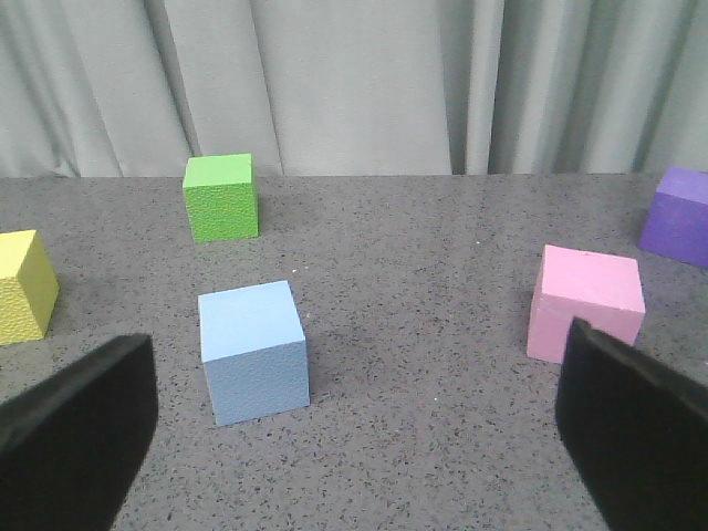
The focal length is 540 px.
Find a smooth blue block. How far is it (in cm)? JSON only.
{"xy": [254, 351], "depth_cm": 31.8}
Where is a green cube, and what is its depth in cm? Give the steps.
Pixel: (219, 181)
Endpoints: (217, 156), (223, 238)
Apparent span = √((223 - 217)² + (238 - 156)²) = 82 px
True span ≈ 8.0 cm
Distance from the camera = focal length · true span / apparent span = 540 · 8.0 / 82 = 52.7 cm
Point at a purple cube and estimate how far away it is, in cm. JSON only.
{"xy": [677, 221], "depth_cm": 46.9}
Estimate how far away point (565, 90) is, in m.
0.615
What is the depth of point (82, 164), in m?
0.630
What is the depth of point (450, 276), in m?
0.471
